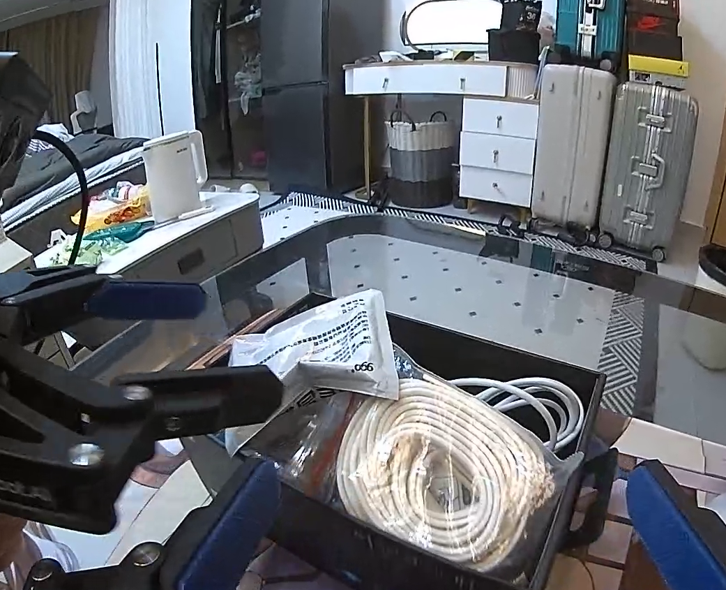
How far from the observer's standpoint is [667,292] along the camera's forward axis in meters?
0.412

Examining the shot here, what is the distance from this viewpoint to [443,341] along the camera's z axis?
0.753 ft

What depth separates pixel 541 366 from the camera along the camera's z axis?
19.7 cm

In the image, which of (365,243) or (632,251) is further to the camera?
(632,251)

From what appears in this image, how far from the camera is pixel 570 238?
1.701m

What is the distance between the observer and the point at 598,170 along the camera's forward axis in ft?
5.008

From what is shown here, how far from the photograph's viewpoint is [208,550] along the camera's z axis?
6.9cm

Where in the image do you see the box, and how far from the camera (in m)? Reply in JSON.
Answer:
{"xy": [420, 587], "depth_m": 0.127}

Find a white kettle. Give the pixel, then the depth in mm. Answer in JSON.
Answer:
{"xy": [176, 177], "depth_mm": 1054}

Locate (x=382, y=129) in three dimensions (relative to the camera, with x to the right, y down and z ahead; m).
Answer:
(0.078, -0.948, 2.335)

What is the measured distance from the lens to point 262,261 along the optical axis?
0.540 m

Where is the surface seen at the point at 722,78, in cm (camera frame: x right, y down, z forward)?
(161.7, -114.4, 132.0)

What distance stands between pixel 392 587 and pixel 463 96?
1.954 metres

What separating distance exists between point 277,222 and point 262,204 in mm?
421

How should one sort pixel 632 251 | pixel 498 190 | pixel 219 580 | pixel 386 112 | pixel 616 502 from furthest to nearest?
pixel 386 112 > pixel 498 190 > pixel 632 251 > pixel 616 502 > pixel 219 580

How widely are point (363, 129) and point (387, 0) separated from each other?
2.790 ft

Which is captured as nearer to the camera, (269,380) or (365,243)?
(269,380)

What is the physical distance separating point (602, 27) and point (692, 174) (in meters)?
0.926

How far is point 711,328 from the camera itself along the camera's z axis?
1.136ft
